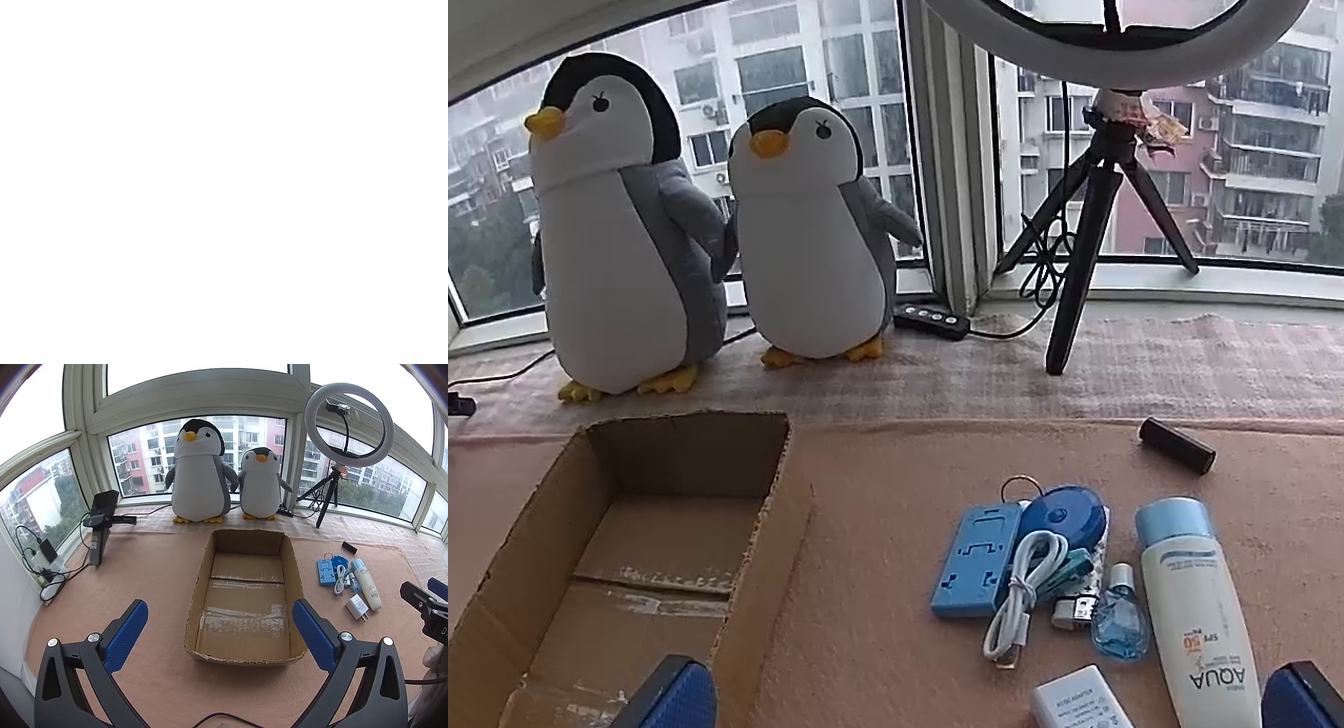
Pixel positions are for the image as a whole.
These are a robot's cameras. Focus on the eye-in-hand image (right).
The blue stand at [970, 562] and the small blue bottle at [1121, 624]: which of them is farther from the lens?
the blue stand
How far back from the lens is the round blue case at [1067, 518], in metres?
0.334 metres
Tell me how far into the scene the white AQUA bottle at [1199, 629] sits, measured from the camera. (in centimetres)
25.8 centimetres
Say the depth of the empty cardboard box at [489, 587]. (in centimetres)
30.7 centimetres
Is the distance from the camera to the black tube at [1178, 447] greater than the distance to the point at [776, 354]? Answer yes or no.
no
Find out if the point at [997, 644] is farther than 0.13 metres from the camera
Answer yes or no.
yes
